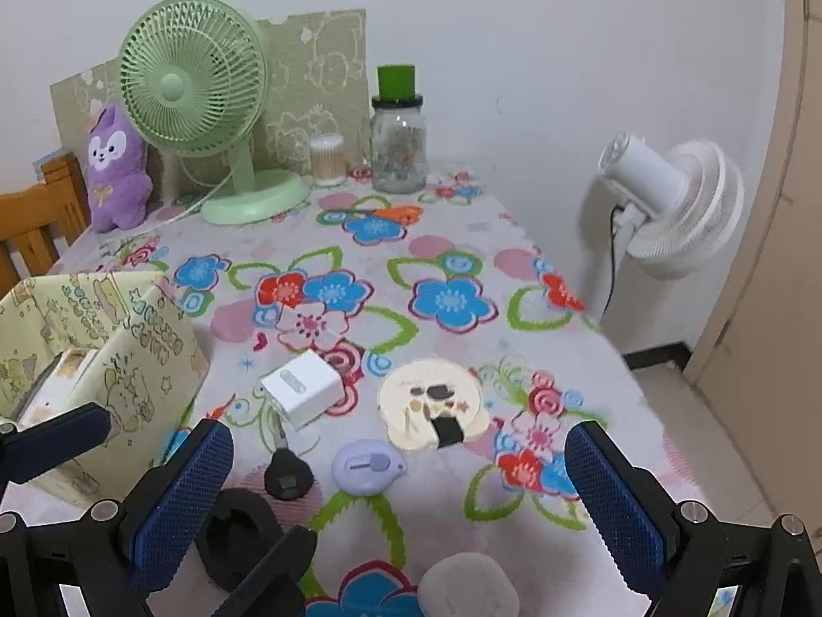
Any idea how wide the white charger cube is?
Answer:
The white charger cube is approximately 4.7 cm in width.
If you measured from the camera, would the table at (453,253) or the white charger cube be closer?
Answer:
Comparing how far the table and the white charger cube are from the camera, the nearer is the white charger cube.
Distance, the white charger cube at (305,388) to the round tin at (430,403)?
Answer:
The real-world distance between the white charger cube and the round tin is approximately 8.5 cm.
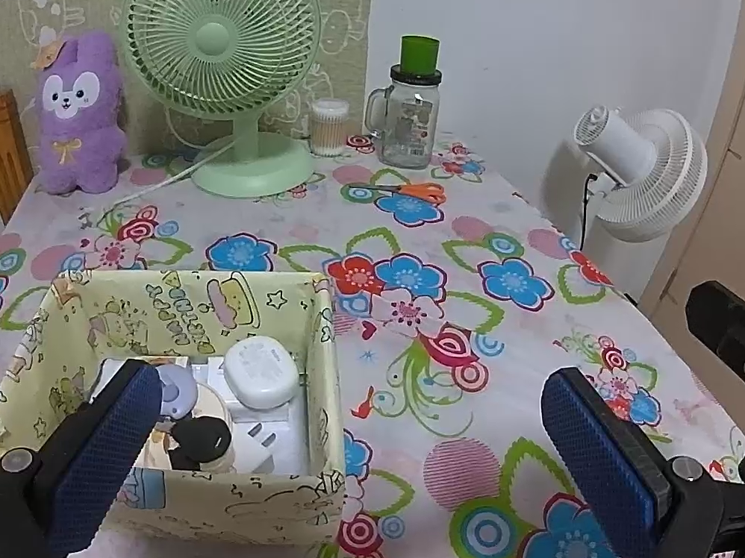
Any idea how wide the white round case is?
Answer:
The white round case is approximately 4.6 cm in width.
If you measured from the camera, would the white standing fan at (646,169) or the green fan at (225,61) be closer?
Answer:
Comparing how far the white standing fan at (646,169) and the green fan at (225,61) are from the camera, the nearer is the green fan.
Distance, the purple plush toy at (80,110) to the white standing fan at (646,169)?
Answer:
The real-world distance between the purple plush toy and the white standing fan at (646,169) is approximately 95.2 cm.
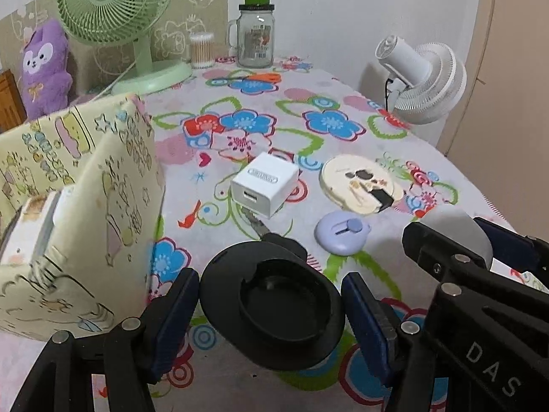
Any idea how wide the lilac round gadget is?
Answer:
The lilac round gadget is approximately 3.9 cm in width.
If you measured from the camera, would the cotton-swab tub or the white fan at (422,83) be closer?
Answer:
Comparing how far the cotton-swab tub and the white fan at (422,83) are from the camera, the nearer is the cotton-swab tub.
Distance, the lilac round gadget at (343,234) to the white fan at (422,83)?
Answer:
The real-world distance between the lilac round gadget and the white fan at (422,83) is approximately 67.0 cm.
